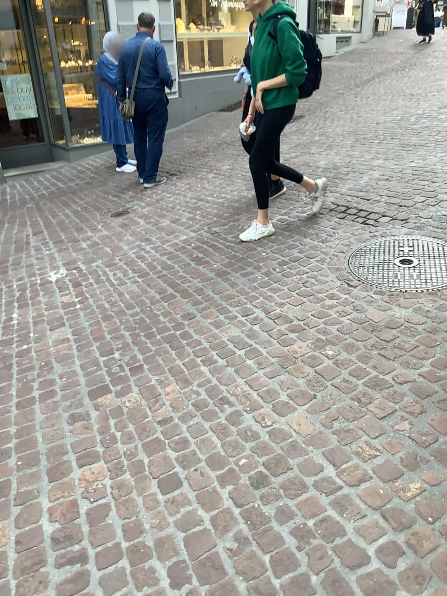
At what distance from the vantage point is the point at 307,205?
4.16 meters

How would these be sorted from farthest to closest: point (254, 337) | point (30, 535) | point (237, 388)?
point (254, 337) > point (237, 388) > point (30, 535)

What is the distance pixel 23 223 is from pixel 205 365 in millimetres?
3267

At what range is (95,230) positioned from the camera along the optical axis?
4379mm

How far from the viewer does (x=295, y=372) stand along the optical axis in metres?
2.29

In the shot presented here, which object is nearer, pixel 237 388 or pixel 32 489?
pixel 32 489

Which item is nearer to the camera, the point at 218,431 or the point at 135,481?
the point at 135,481

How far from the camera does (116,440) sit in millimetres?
2031

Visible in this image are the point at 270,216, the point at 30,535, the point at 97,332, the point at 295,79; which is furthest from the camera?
the point at 270,216

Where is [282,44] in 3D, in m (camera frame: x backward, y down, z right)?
(-3.19, -1.59, 0.38)

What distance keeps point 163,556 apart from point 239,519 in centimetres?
27

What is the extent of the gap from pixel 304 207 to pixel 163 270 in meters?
1.40

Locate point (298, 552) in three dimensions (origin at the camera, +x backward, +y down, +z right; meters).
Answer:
(-1.52, 0.80, 0.23)

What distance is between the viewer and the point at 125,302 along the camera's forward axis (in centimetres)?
309

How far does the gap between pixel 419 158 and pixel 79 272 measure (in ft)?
11.0

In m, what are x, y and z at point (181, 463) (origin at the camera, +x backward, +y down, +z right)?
(-1.88, 0.65, -0.16)

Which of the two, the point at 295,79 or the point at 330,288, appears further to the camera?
the point at 295,79

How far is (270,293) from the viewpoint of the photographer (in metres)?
2.98

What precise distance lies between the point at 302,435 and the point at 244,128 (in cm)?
233

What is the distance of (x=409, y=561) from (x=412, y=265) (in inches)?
78.5

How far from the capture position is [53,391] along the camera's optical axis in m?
2.38

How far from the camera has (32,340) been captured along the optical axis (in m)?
2.84

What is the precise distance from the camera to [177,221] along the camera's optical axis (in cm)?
428
